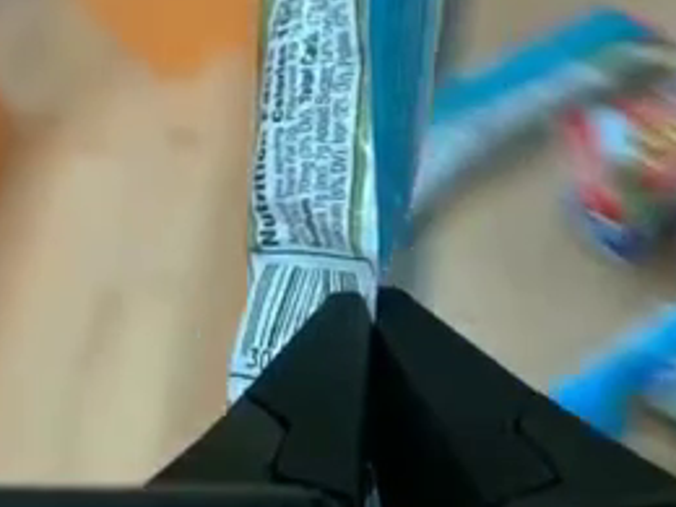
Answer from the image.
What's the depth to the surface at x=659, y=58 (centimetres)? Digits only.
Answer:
31.4
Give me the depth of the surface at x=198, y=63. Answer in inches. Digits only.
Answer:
16.5
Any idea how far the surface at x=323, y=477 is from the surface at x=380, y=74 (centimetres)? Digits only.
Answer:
6.8
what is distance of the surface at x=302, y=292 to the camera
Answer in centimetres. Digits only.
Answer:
11.2
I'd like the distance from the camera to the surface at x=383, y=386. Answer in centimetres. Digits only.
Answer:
8.8
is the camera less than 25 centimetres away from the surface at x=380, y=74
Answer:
Yes.
